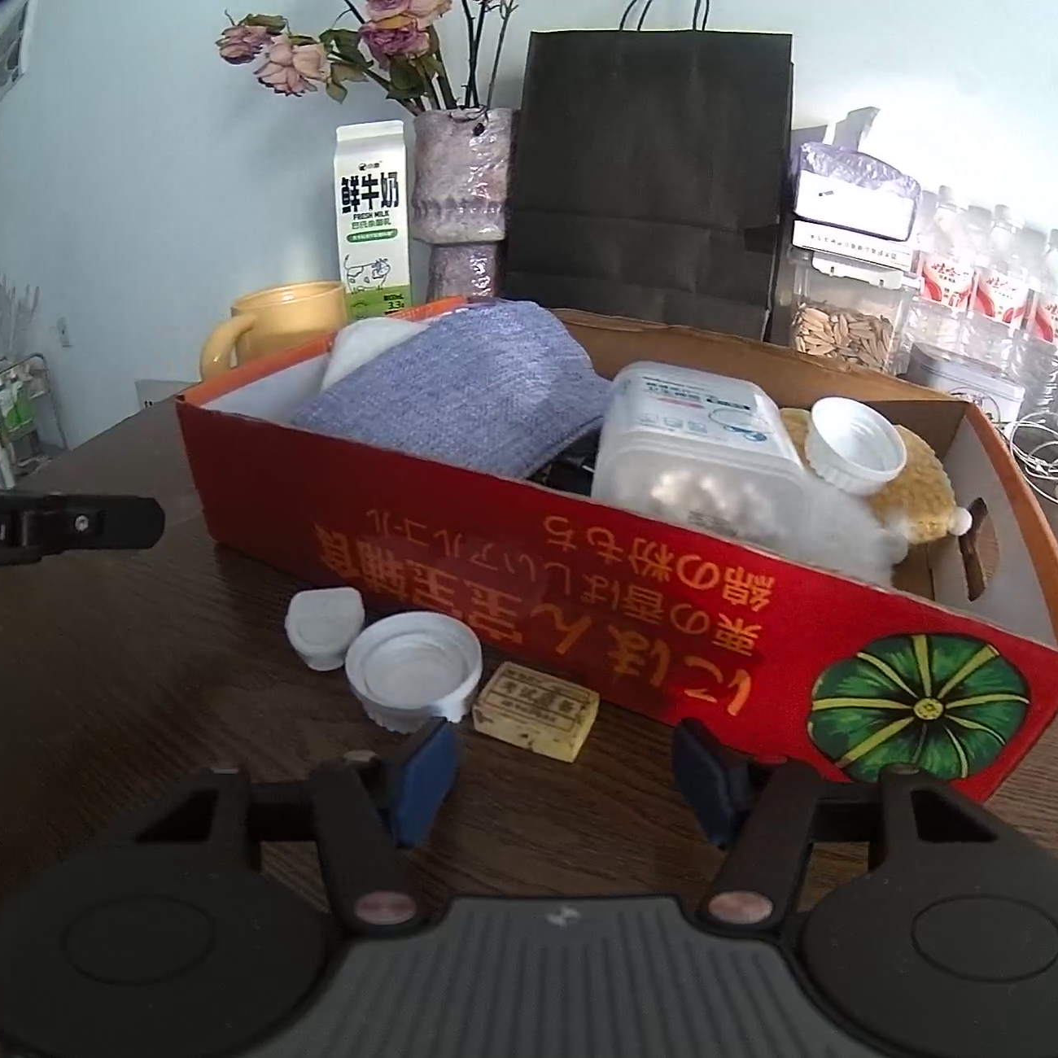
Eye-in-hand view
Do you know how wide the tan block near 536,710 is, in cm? 2.3 centimetres.
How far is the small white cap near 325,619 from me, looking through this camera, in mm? 193 millimetres.
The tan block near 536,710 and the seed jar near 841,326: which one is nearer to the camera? The tan block.
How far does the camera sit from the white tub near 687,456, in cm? 15.6 centimetres.
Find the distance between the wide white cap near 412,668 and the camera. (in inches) 7.0 inches.
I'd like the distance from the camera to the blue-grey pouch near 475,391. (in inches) 8.8 inches.
